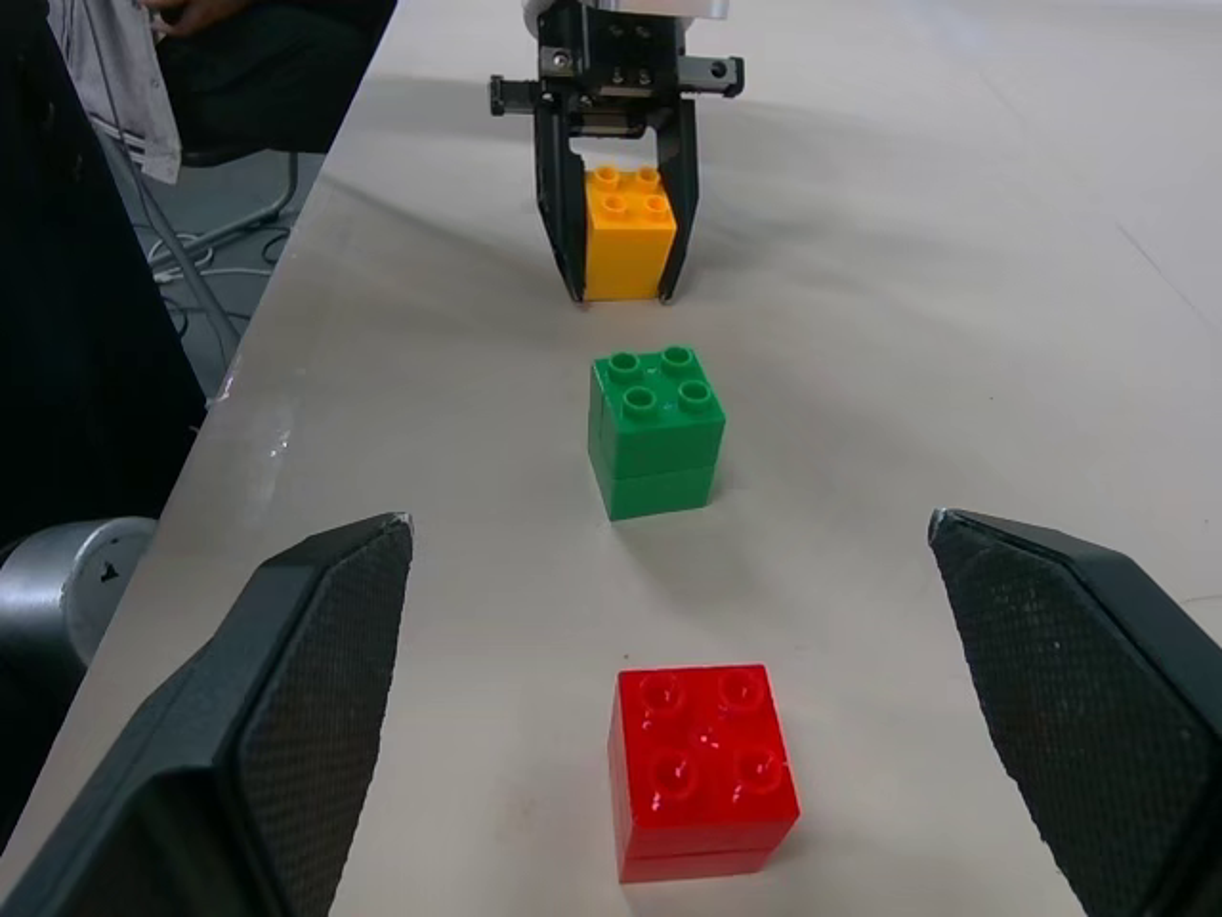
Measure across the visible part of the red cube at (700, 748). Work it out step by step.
Actual size ≈ 4.3 cm
Edges: (694, 667), (711, 875)
Size in the image = sqrt((711 - 694)^2 + (875 - 667)^2) = 209 px
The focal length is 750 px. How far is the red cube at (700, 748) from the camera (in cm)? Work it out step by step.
Distance = focal length * actual size / size in the image = 750 * 4.3 / 209 = 15.4 cm
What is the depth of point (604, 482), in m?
0.223
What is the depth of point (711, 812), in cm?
13.8
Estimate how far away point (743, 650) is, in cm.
19.7
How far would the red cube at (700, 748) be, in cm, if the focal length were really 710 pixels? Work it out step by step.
Distance = focal length * actual size / size in the image = 710 * 4.3 / 209 = 14.6 cm
